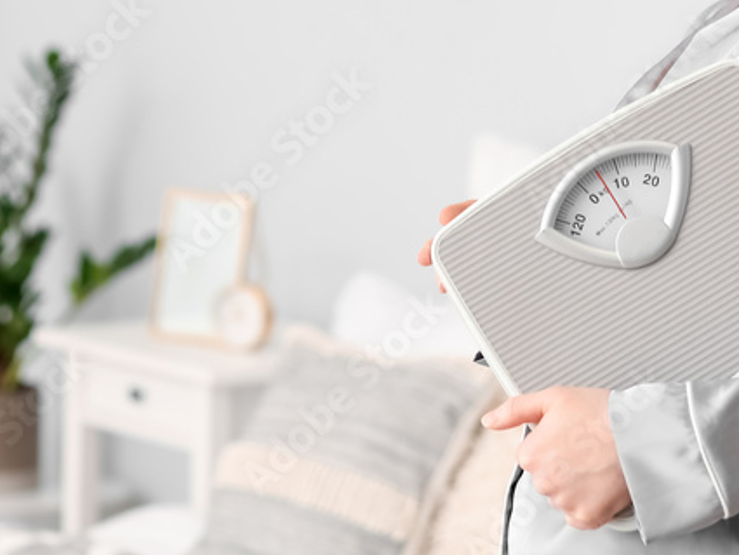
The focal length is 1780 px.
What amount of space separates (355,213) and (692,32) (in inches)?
76.9

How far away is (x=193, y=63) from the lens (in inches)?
135

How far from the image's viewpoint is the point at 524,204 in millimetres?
1011

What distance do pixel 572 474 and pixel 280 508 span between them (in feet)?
4.77

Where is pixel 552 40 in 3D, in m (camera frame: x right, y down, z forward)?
(0.28, -0.37, 2.74)

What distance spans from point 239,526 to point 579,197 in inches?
59.6

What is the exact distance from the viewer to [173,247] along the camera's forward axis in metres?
3.20

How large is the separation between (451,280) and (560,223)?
7 centimetres

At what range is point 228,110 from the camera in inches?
132

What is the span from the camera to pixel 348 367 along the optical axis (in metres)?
2.49

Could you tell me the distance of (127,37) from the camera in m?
3.56

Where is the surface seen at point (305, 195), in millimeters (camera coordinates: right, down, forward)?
(-116, -148, 3214)

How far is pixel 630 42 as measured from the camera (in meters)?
2.61

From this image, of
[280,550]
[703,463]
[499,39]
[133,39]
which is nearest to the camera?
[703,463]

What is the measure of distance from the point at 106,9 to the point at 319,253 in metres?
0.78

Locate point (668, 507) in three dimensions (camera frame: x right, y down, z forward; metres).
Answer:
(0.16, 0.12, 0.95)

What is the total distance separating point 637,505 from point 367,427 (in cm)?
144

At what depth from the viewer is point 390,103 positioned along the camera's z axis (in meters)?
3.03

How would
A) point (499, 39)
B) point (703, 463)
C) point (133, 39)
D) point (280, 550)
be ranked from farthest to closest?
point (133, 39) > point (499, 39) > point (280, 550) > point (703, 463)

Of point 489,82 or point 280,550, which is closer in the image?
point 280,550

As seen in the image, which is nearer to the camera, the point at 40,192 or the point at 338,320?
the point at 338,320

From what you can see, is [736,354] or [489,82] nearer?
[736,354]

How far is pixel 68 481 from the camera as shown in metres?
3.30
